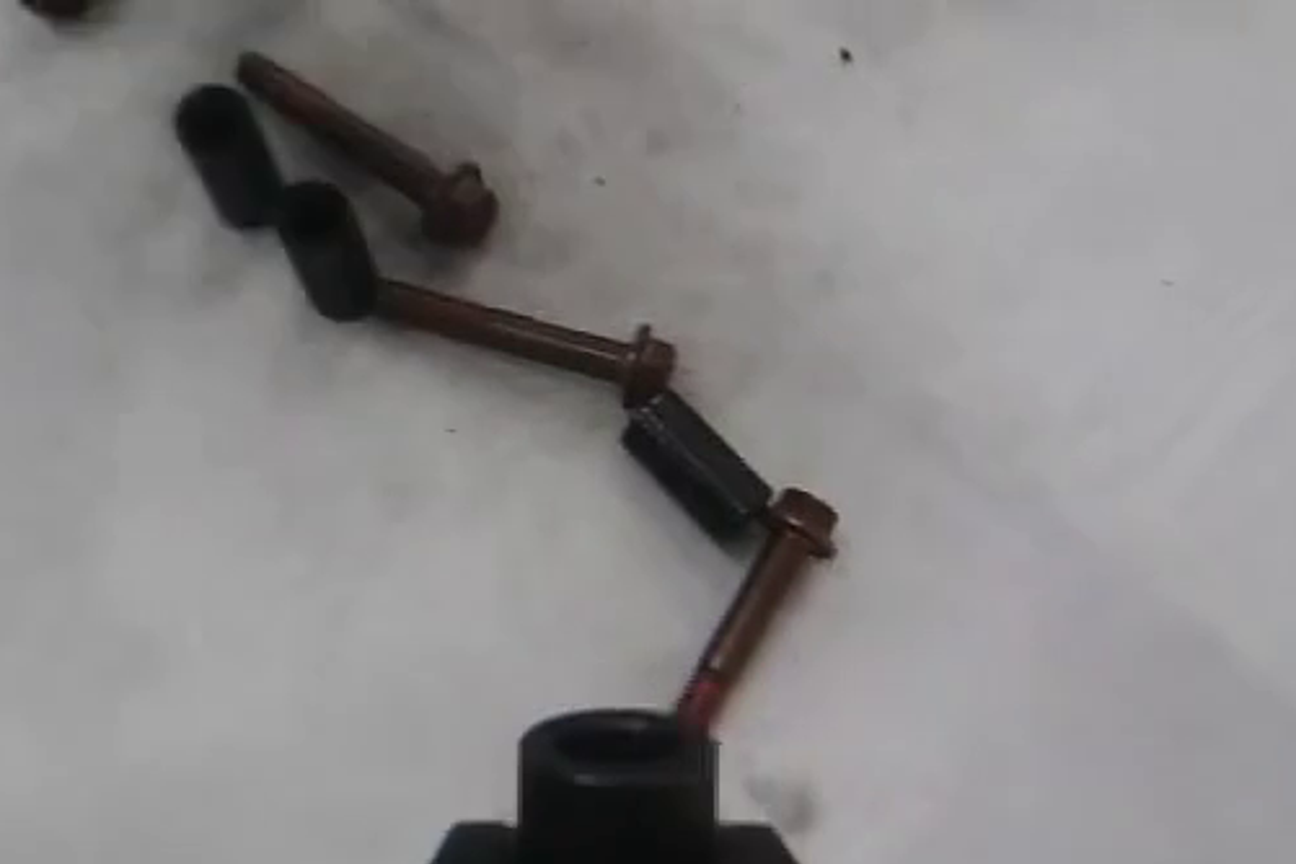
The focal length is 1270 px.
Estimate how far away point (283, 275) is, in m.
0.308
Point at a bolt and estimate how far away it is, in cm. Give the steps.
Pixel: (456, 205)
Edge pixels: (297, 75), (488, 230)
Size in pixels = sqrt((488 - 297)^2 + (230 - 75)^2) = 246 px
Real size ≈ 6.1 cm
Distance = focal length * real size / size in pixels = 1270 * 6.1 / 246 = 31.5 cm
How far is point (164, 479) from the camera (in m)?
0.296
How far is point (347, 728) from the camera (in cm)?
28.5
